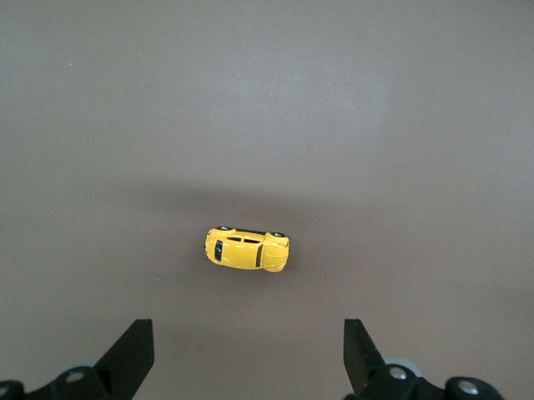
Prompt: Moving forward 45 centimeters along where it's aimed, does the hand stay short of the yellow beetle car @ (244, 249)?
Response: no

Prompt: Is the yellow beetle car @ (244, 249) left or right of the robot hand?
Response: left

